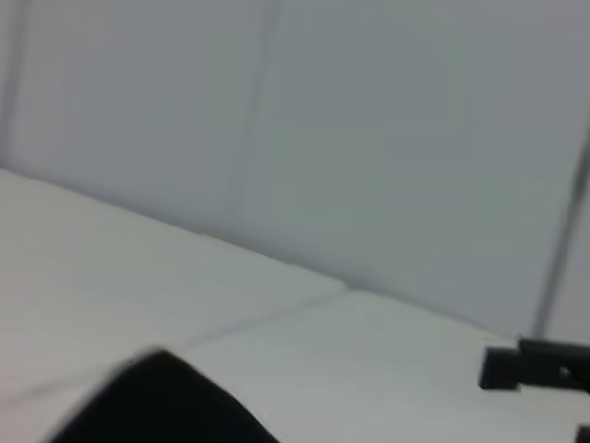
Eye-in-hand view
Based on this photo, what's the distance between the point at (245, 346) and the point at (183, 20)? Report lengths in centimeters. Measured in 3D, the distance from the point at (245, 346) to the point at (183, 20) is 48.6 centimetres.
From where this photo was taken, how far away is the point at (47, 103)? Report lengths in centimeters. The range from the camera to the point at (47, 103) is 113.8 centimetres.
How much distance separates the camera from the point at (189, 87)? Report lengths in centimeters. The point at (189, 87) sits 103.6 centimetres from the camera.
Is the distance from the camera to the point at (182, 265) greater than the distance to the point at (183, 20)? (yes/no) No
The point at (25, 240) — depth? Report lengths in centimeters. From the viewpoint of this photo, the point at (25, 240) is 86.6 centimetres away.
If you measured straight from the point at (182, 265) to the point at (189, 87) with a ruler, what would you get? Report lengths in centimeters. In the real scene, the point at (182, 265) and the point at (189, 87) are separated by 25.0 centimetres, point to point.
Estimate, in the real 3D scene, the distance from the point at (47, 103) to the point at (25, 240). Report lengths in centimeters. The point at (47, 103) and the point at (25, 240) sit about 32.8 centimetres from each other.
